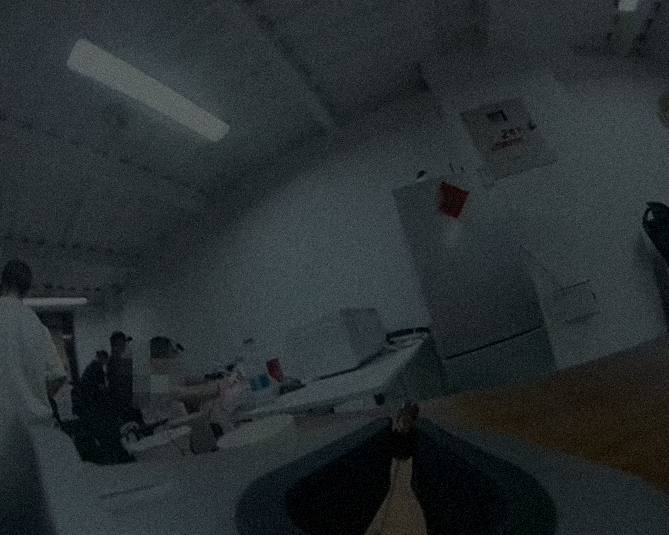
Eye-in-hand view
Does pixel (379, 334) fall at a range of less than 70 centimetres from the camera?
no
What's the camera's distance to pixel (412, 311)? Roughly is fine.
Somewhere near 158 centimetres.
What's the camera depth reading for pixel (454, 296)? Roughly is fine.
Looks like 95 centimetres.
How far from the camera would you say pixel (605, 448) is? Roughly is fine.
Roughly 8 centimetres from the viewpoint.
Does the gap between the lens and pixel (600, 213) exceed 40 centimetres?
yes
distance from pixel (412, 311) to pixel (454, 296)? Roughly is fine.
Somewhere around 65 centimetres.
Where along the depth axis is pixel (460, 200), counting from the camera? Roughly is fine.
It's 103 centimetres away.
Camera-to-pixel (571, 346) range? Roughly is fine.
It's roughly 91 centimetres from the lens.
